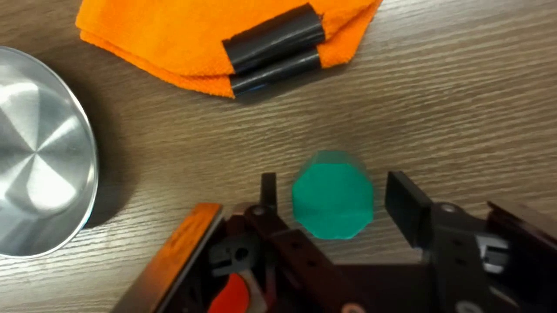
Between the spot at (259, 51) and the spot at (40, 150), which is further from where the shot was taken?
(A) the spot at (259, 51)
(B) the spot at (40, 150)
B
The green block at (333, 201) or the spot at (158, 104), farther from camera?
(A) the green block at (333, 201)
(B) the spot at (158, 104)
B
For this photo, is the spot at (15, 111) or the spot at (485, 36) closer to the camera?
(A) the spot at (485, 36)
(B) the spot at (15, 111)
A
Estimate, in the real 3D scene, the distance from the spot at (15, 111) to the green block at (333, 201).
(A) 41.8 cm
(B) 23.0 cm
B
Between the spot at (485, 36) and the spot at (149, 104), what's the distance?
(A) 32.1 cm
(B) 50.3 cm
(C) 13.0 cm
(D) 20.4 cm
D
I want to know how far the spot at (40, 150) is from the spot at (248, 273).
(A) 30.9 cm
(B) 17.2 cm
B
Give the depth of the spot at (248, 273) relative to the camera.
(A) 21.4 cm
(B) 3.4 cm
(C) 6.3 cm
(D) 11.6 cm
A
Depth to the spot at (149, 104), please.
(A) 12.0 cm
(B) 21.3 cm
B
